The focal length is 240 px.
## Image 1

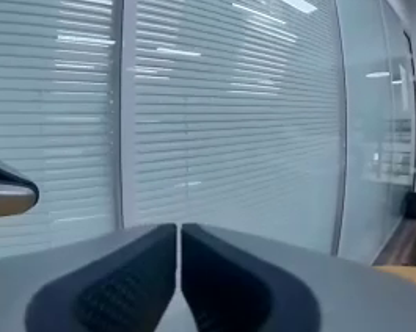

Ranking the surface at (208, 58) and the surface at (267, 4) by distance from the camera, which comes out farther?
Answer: The surface at (267, 4).
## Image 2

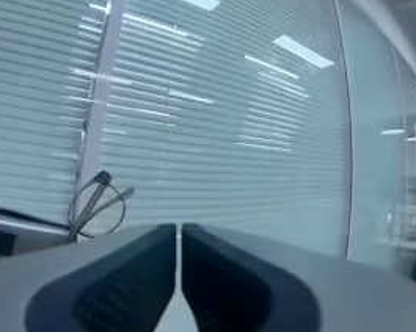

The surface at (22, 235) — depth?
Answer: 16.3 centimeters.
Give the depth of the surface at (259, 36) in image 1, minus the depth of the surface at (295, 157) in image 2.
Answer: -13.8 centimeters.
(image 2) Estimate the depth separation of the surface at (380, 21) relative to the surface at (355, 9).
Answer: 30.6 centimeters.
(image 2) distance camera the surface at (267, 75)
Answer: 75.2 centimeters.
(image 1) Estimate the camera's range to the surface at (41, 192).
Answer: 42.0 centimeters.
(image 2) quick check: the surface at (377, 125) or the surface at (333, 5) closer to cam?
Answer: The surface at (333, 5).
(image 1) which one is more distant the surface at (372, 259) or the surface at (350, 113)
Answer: The surface at (372, 259).
